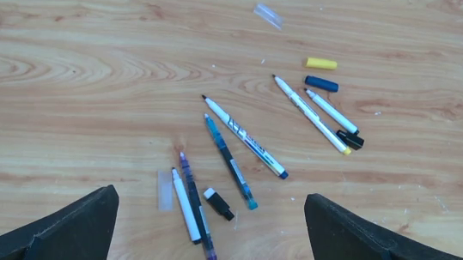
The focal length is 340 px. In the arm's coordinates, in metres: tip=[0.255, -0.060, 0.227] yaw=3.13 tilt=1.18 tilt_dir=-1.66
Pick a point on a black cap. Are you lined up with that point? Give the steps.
Black cap: at (354, 141)
Where the gripper would land if lowered straight down: (174, 232)
Gap right in the picture ~ 0.209 m
Gap up in the picture ~ 0.114 m
Picture right, in the arm's axes = (cos(yaw), sin(yaw)) = (cos(3.13), sin(3.13)) = (-1.000, 0.012)
Picture up, in the arm's axes = (-sin(yaw), cos(yaw)) = (-0.012, -1.000)
Move = gap right * picture right + gap up * picture up = 0.209 * (-1.000, 0.012) + 0.114 * (-0.012, -1.000) = (-0.210, -0.111) m
New position = tip + move = (0.255, -0.060) + (-0.210, -0.111) = (0.045, -0.171) m
Distance to move = sqrt((-0.210)**2 + (-0.111)**2) = 0.238 m
Lined up (within 0.02 m)? 0.238 >= 0.02, so no
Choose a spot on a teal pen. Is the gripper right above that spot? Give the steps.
Teal pen: at (232, 164)
Where the gripper would land if lowered straight down: (174, 232)
Gap right in the picture ~ 0.058 m
Gap up in the picture ~ 0.076 m
Picture right, in the arm's axes = (cos(yaw), sin(yaw)) = (cos(3.13), sin(3.13)) = (-1.000, 0.012)
Picture up, in the arm's axes = (-sin(yaw), cos(yaw)) = (-0.012, -1.000)
Move = gap right * picture right + gap up * picture up = 0.058 * (-1.000, 0.012) + 0.076 * (-0.012, -1.000) = (-0.059, -0.075) m
New position = tip + move = (0.255, -0.060) + (-0.059, -0.075) = (0.196, -0.135) m
Distance to move = sqrt((-0.059)**2 + (-0.075)**2) = 0.095 m
Lined up (within 0.02 m)? 0.095 >= 0.02, so no
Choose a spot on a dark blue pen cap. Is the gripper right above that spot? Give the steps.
Dark blue pen cap: at (312, 81)
Where the gripper would land if lowered straight down: (174, 232)
Gap right in the picture ~ 0.159 m
Gap up in the picture ~ 0.189 m
Picture right, in the arm's axes = (cos(yaw), sin(yaw)) = (cos(3.13), sin(3.13)) = (-1.000, 0.012)
Picture up, in the arm's axes = (-sin(yaw), cos(yaw)) = (-0.012, -1.000)
Move = gap right * picture right + gap up * picture up = 0.159 * (-1.000, 0.012) + 0.189 * (-0.012, -1.000) = (-0.161, -0.187) m
New position = tip + move = (0.255, -0.060) + (-0.161, -0.187) = (0.094, -0.247) m
Distance to move = sqrt((-0.161)**2 + (-0.187)**2) = 0.247 m
Lined up (within 0.02 m)? 0.247 >= 0.02, so no
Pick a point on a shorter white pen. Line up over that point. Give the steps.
Shorter white pen: at (178, 184)
Where the gripper would land if lowered straight down: (174, 232)
Gap right in the picture ~ 0.000 m
Gap up in the picture ~ 0.050 m
Picture right, in the arm's axes = (cos(yaw), sin(yaw)) = (cos(3.13), sin(3.13)) = (-1.000, 0.012)
Picture up, in the arm's axes = (-sin(yaw), cos(yaw)) = (-0.012, -1.000)
Move = gap right * picture right + gap up * picture up = 0.000 * (-1.000, 0.012) + 0.050 * (-0.012, -1.000) = (-0.001, -0.050) m
New position = tip + move = (0.255, -0.060) + (-0.001, -0.050) = (0.254, -0.110) m
Distance to move = sqrt((-0.001)**2 + (-0.050)**2) = 0.050 m
Already lined up (within 0.02 m)? 0.050 >= 0.02, so no
